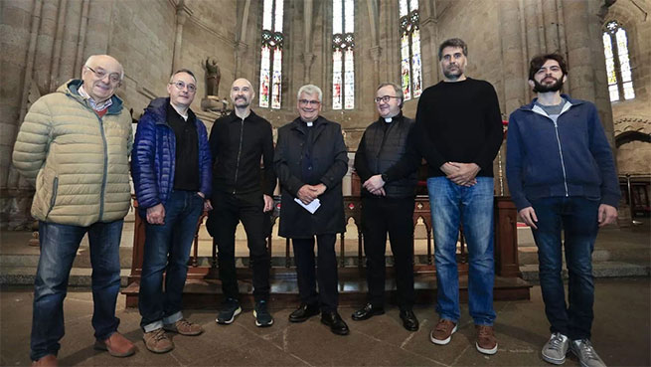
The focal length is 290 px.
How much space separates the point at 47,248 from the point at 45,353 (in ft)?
1.76

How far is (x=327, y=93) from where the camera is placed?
14.4 meters

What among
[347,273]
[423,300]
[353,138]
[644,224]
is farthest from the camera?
[353,138]

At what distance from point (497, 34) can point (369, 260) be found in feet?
27.6

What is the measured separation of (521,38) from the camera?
6.93 m

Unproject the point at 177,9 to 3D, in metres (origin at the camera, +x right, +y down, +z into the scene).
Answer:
(-5.37, -6.31, 10.47)

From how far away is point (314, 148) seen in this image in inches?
84.7

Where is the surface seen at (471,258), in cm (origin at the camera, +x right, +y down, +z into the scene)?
(95, 48, 187)

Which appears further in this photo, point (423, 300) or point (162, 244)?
point (423, 300)

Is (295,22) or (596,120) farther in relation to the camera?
(295,22)

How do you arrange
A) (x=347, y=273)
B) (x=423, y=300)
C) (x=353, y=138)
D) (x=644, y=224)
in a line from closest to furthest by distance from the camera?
(x=423, y=300) → (x=347, y=273) → (x=644, y=224) → (x=353, y=138)

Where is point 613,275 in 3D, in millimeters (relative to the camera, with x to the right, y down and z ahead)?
(3117, 1000, 3123)

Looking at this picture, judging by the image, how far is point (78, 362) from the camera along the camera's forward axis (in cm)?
158

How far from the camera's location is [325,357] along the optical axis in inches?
64.0

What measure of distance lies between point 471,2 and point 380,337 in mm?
10609

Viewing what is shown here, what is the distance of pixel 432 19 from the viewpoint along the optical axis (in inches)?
449

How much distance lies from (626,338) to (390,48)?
13.6 m

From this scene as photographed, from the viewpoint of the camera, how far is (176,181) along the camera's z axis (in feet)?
6.11

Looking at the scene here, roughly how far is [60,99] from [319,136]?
59.7 inches

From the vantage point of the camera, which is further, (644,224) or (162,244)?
(644,224)

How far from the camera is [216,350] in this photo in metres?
1.71

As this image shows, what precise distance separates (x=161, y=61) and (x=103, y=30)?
3.44 metres

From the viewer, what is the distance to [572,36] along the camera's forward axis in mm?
6055
